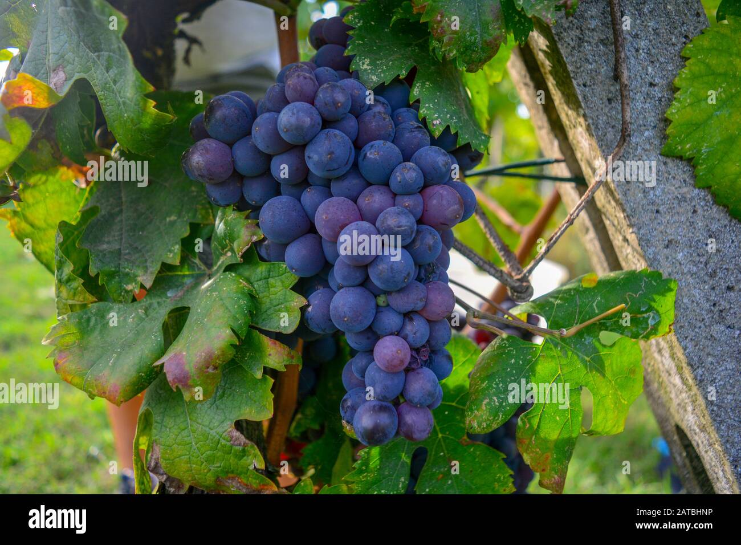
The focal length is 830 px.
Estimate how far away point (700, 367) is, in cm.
34.1
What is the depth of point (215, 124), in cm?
30.8
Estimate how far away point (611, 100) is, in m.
0.342
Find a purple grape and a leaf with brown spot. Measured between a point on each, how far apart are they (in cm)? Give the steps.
Purple grape: at (227, 118), depth: about 30.8 cm
Leaf with brown spot: at (572, 367), depth: about 33.1 cm
Gap in the image plane: about 16.3 cm
Depth gap = 33.1 - 30.8 = 2.3 cm
Distance = sqrt(gap in the image plane^2 + depth gap^2) = sqrt(16.3^2 + 2.3^2) = 16.5 cm
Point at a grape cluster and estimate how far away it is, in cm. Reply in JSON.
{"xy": [351, 221], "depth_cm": 29.0}
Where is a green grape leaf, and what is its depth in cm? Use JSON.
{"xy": [140, 337], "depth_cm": 31.0}
